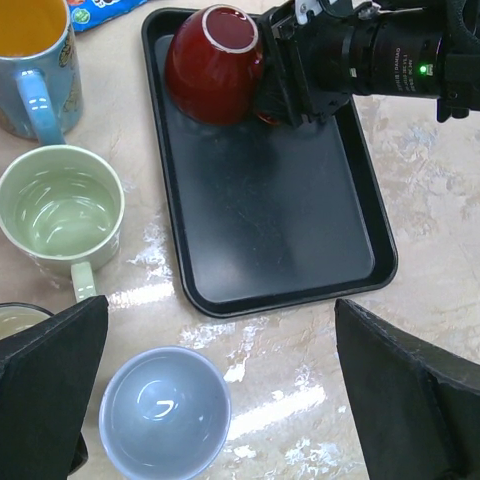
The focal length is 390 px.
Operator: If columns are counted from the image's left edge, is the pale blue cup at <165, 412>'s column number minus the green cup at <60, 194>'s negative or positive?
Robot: positive
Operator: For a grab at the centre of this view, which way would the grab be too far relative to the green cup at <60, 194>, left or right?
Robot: right
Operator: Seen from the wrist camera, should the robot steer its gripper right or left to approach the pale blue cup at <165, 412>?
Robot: left
